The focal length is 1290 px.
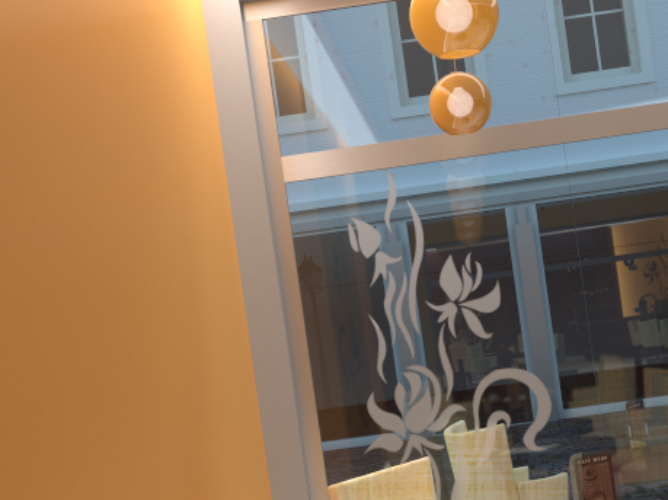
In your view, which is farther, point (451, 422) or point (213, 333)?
point (451, 422)

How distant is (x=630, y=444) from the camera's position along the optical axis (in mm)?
6890

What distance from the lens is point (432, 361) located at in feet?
23.1

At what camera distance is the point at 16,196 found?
3.74m

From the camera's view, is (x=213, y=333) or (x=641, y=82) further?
(x=641, y=82)

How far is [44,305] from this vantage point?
12.5 feet

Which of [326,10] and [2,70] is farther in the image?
[326,10]

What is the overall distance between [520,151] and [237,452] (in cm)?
226

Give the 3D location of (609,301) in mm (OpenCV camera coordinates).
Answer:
(1498, 279, 6944)

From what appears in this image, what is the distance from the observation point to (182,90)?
630 centimetres

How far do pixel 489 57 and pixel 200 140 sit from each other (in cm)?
168

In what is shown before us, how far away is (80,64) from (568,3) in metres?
3.33

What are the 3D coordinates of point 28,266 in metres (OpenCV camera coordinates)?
(-0.86, 0.05, 3.74)

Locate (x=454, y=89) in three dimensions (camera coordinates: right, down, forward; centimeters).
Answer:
(56, -74, 601)

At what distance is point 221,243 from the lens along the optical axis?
22.0 feet

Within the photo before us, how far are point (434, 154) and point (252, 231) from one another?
1.08m

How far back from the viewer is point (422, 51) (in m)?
7.13

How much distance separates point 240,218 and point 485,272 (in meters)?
1.36

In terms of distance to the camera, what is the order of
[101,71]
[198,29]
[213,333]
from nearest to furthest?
[101,71], [213,333], [198,29]

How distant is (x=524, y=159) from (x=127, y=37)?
254cm

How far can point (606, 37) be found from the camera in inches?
277

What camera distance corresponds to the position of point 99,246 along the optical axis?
448cm

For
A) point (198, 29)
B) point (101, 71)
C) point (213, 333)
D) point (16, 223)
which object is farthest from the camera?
point (198, 29)
